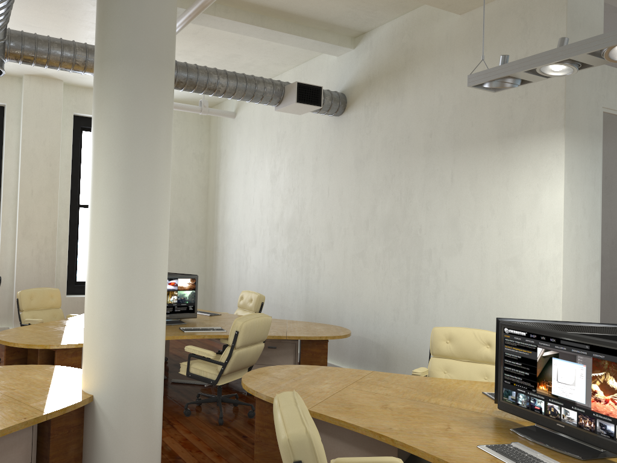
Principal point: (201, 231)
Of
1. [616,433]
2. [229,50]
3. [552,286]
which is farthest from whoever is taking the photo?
[229,50]

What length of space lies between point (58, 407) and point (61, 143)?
729cm

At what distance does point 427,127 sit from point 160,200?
12.7 feet

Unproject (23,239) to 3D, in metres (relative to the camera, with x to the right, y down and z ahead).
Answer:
(-3.01, 0.14, 9.04)

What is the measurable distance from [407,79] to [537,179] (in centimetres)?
202

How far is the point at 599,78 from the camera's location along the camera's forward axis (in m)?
4.78

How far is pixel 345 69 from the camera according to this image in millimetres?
7158

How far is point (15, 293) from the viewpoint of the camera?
8.99 metres

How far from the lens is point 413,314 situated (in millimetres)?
5951

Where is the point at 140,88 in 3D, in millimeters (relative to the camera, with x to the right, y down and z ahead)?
(-372, -864, 3225)

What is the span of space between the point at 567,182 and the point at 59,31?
6080 mm

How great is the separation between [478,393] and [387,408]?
2.81ft

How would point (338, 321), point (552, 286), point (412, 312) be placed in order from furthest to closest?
point (338, 321), point (412, 312), point (552, 286)

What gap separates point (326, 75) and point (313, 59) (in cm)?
44

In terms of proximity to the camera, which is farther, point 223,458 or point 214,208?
point 214,208

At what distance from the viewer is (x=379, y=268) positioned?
644 cm

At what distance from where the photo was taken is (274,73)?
28.1ft

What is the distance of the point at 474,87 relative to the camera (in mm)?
3907

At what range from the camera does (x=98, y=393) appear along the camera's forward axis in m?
3.20

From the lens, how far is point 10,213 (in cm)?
918

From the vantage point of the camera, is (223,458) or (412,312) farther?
(412,312)

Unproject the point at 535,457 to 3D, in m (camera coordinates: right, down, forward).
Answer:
(1.52, 1.03, 2.43)

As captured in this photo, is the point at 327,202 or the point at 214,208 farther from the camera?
the point at 214,208
